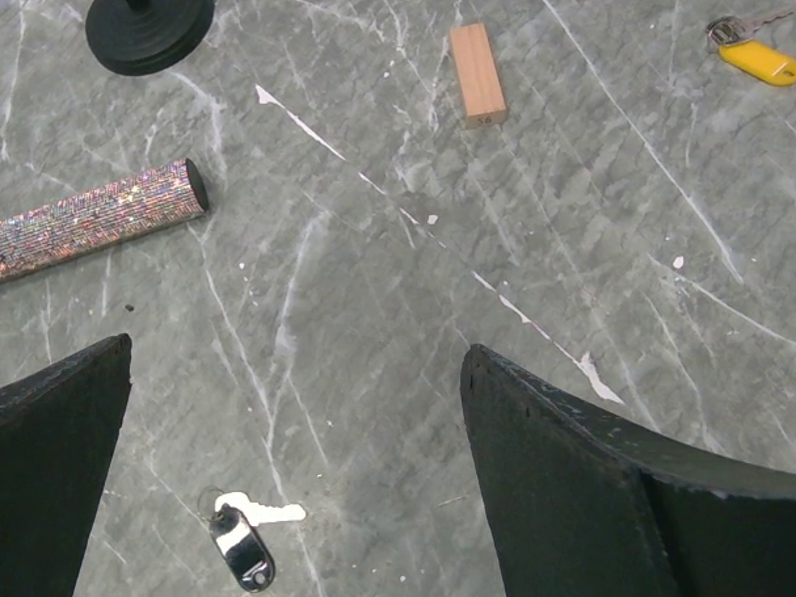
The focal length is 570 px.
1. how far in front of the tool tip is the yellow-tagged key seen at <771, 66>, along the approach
24.6cm
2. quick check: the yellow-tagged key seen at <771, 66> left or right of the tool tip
Right
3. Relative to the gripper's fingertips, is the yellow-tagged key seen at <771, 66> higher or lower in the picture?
Higher
